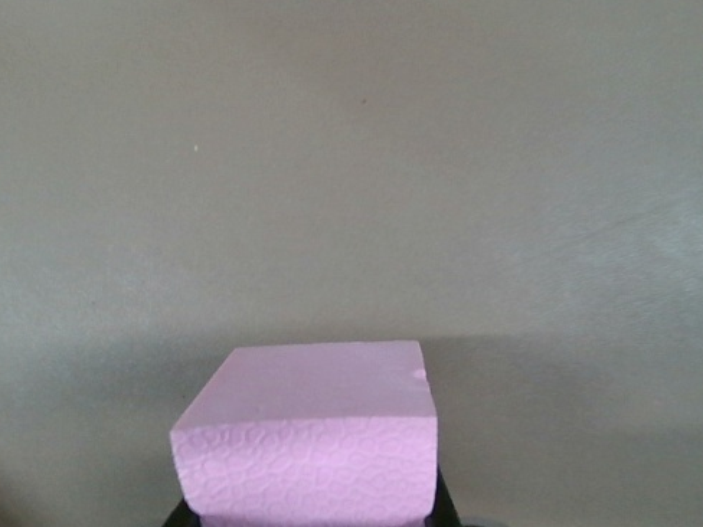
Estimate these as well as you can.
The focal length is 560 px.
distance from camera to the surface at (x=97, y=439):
25.3 cm
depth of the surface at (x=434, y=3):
24.7 cm
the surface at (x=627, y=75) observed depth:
23.3 cm
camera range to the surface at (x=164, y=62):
26.3 cm
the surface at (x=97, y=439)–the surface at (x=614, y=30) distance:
29.0 cm
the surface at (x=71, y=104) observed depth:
26.8 cm
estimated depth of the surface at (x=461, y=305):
23.6 cm
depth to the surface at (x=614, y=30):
23.5 cm
